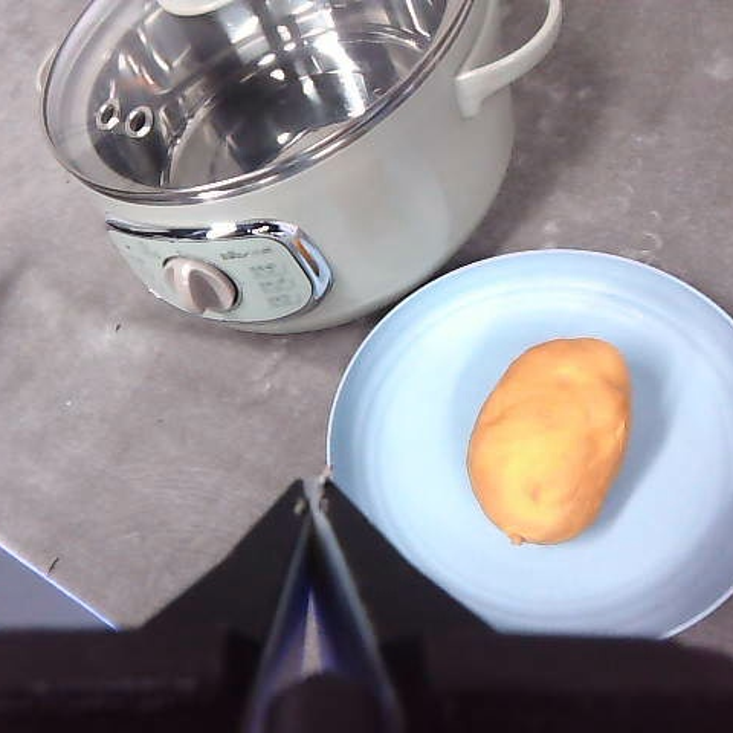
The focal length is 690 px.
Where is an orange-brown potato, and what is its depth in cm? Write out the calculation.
Pixel: (548, 437)
Edges: (515, 543), (583, 337)
Apparent size = √((583 − 515)² + (543 − 337)²) = 217 px
Actual size ≈ 9.4 cm
Distance from the camera = focal length × actual size / apparent size = 690 × 9.4 / 217 = 29.9 cm
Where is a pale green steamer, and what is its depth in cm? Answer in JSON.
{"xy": [377, 200], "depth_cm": 32.6}
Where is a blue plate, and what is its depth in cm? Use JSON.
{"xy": [408, 397], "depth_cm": 37.3}
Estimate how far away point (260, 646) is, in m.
0.075
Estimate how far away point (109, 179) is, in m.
0.350
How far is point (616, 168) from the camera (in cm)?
40.4
